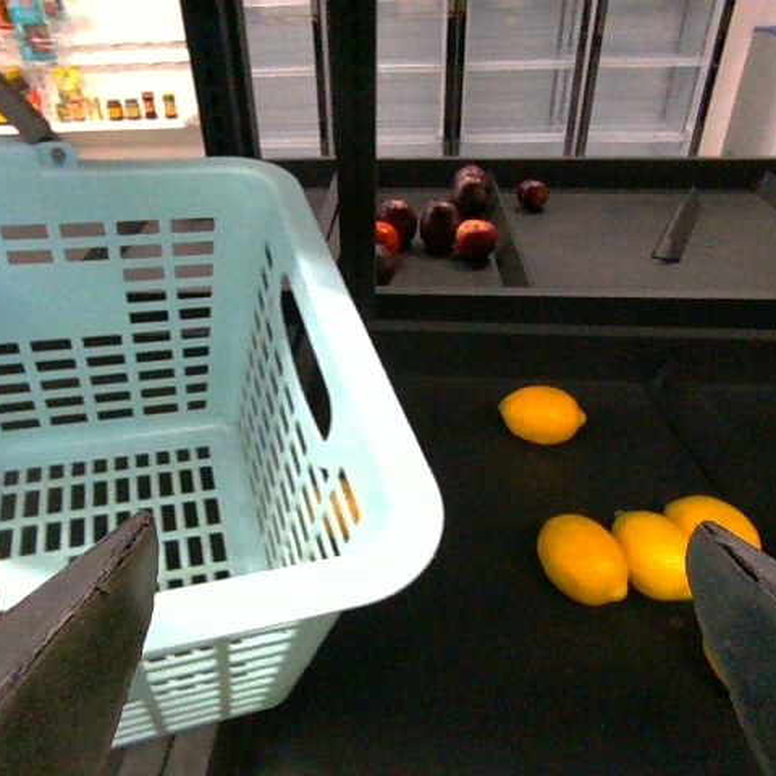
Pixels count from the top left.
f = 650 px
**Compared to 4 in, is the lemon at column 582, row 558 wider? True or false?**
false

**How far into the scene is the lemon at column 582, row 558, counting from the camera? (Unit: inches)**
about 20.1 in

